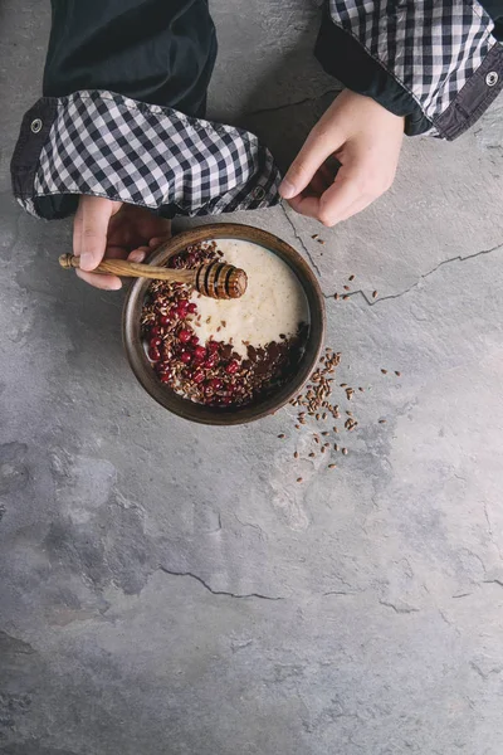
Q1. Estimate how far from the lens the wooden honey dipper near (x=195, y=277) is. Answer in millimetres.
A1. 805 mm

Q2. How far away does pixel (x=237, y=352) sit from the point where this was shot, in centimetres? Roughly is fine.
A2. 85 cm

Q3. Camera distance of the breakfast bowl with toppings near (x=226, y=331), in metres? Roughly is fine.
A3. 0.85 m

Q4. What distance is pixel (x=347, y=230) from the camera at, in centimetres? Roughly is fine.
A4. 90 cm

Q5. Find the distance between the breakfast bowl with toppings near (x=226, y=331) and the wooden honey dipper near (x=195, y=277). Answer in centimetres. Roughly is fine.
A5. 6 cm

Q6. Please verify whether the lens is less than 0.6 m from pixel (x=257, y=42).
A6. No

